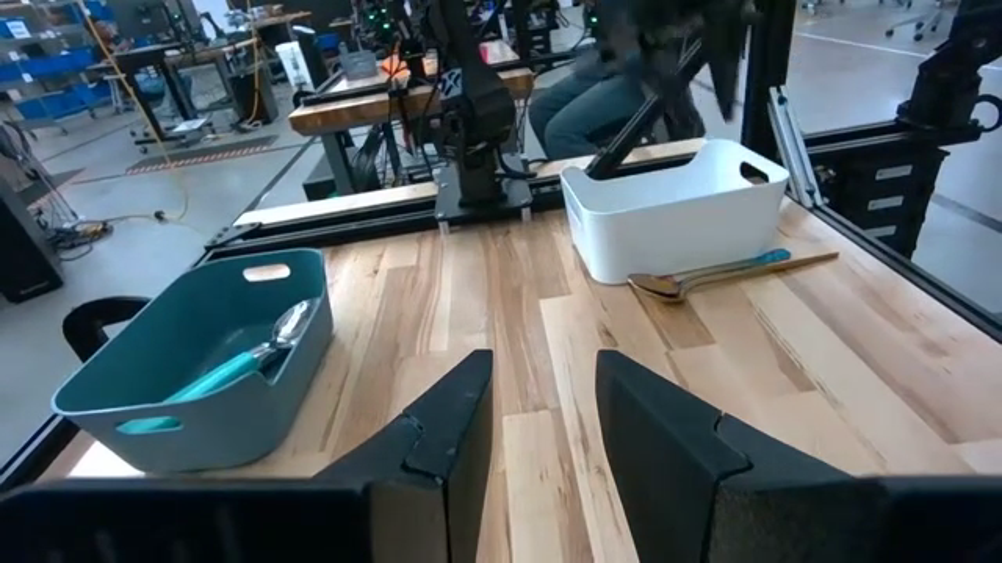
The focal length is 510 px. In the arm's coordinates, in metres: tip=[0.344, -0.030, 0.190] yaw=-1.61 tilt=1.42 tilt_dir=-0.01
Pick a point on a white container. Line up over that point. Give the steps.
White container: pixel (672, 204)
Spot straight below the gripper: below the picture
Gap right in the picture ≈ 0.124 m
Gap up in the picture ≈ 0.343 m
Picture right, in the arm's axes = (cos(yaw), sin(yaw)) = (cos(-1.61), sin(-1.61)) = (-0.039, -0.999)
Picture up, in the arm's axes = (-sin(yaw), cos(yaw)) = (0.999, -0.039)
Move = gap right × picture right + gap up × picture up = 0.124 × (-0.039, -0.999) + 0.343 × (0.999, -0.039) = (0.338, -0.137) m
Goal = tip + move = (0.344, -0.030) + (0.338, -0.137) = (0.682, -0.167) m
Distance to move = √(0.338² + (-0.137)²) = 0.365 m
Lined up already (within 0.02 m)? 0.365 ≥ 0.02, so no
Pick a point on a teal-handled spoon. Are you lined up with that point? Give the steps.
Teal-handled spoon: pixel (252, 358)
Spot straight below the gripper: below the picture
Gap right in the picture ≈ -0.253 m
Gap up in the picture ≈ 0.261 m
Picture right, in the arm's axes = (cos(yaw), sin(yaw)) = (cos(-1.61), sin(-1.61)) = (-0.039, -0.999)
Picture up, in the arm's axes = (-sin(yaw), cos(yaw)) = (0.999, -0.039)
Move = gap right × picture right + gap up × picture up = -0.253 × (-0.039, -0.999) + 0.261 × (0.999, -0.039) = (0.271, 0.243) m
Goal = tip + move = (0.344, -0.030) + (0.271, 0.243) = (0.615, 0.213) m
Distance to move = √(0.271² + 0.243²) = 0.364 m
Lined up (within 0.02 m)? 0.364 ≥ 0.02, so no
